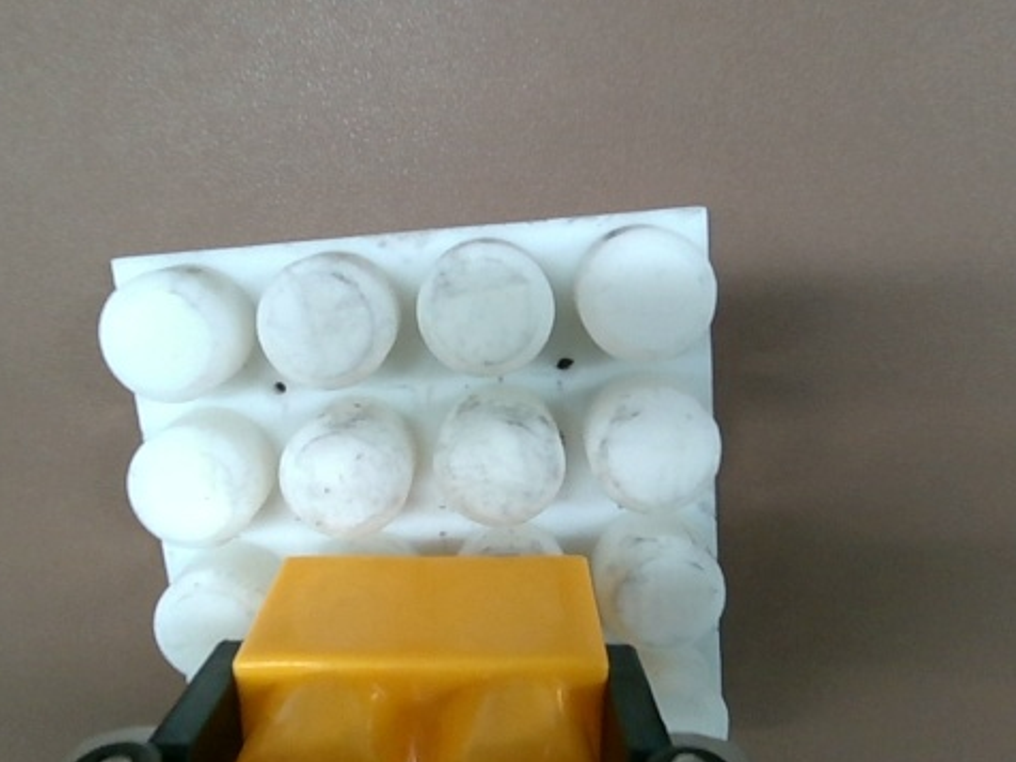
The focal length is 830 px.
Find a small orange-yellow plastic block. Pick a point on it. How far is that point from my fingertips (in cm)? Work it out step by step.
Where the fingertips would meet: pixel (426, 682), depth ≈ 16.4 cm
Small orange-yellow plastic block: pixel (432, 686), depth ≈ 13.6 cm
Forward = object depth - fingertip depth = 13.6 - 16.4 = -2.8 cm
Right of the fingertips ≈ 0.3 cm
Down from the fingertips ≈ -1.0 cm
Distance = √(forward² + right² + down²) = √((-2.8)² + 0.3² + (-1.0)²) = 3.0 cm
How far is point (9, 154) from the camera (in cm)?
18.1
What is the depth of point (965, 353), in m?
0.186
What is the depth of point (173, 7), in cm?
17.3
